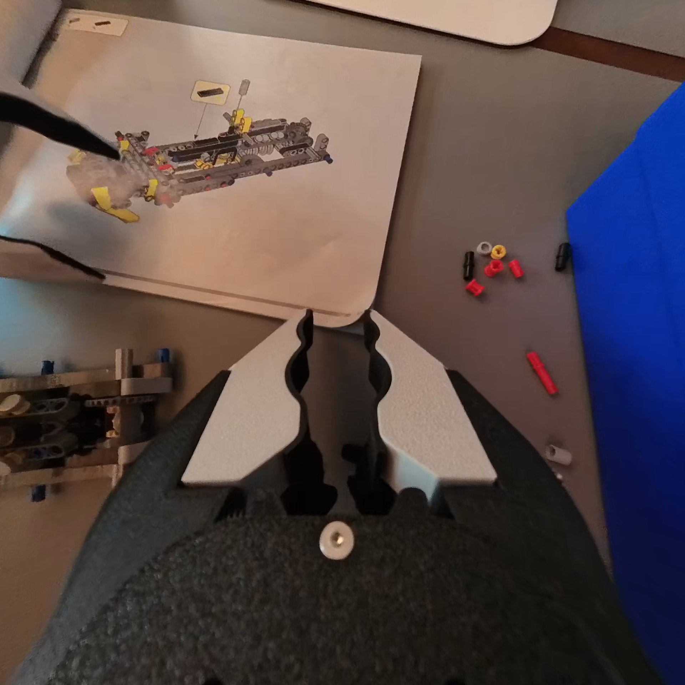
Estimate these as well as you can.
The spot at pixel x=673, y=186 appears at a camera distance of 0.108 metres.
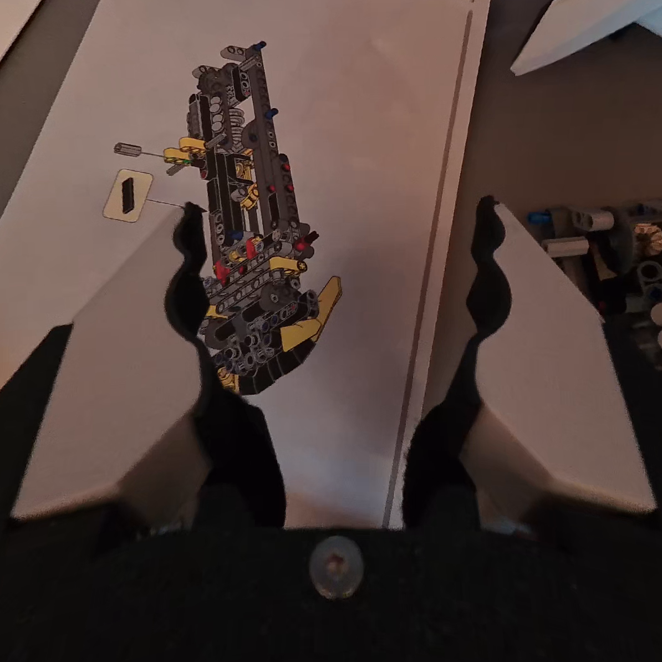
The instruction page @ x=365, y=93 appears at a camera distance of 0.193 metres.
